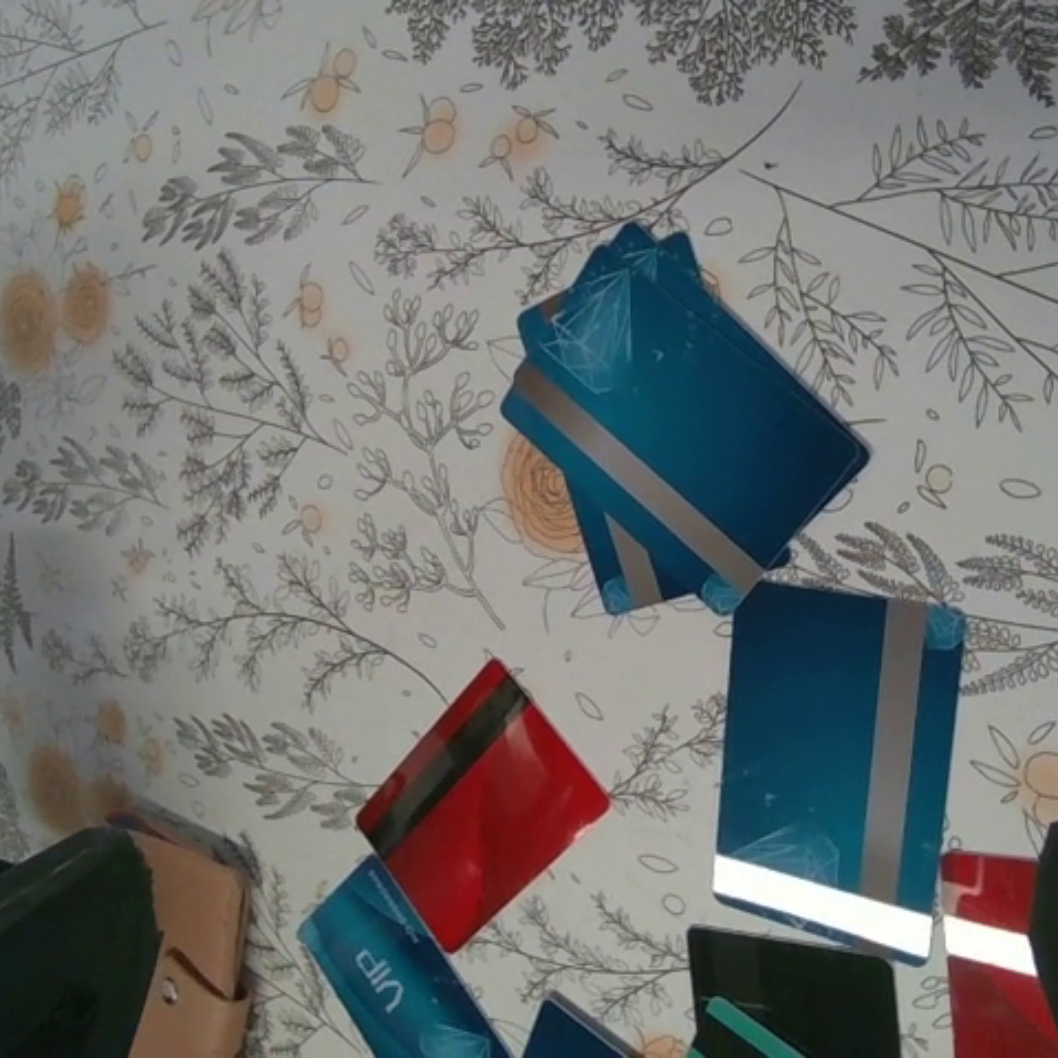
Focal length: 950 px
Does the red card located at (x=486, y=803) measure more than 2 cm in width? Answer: yes
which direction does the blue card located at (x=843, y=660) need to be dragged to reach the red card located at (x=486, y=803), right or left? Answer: left
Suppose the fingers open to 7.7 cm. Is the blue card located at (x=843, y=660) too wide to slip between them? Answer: no
